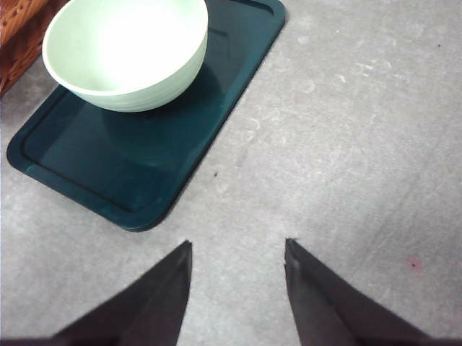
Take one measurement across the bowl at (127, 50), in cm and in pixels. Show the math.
Physical size ~ 12.0 cm
Edge pixels: (42, 56), (204, 56)
Size in pixels = 204 - 42 = 162 px
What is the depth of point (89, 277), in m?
0.243
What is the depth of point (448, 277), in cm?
22.2
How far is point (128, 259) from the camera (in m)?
0.246
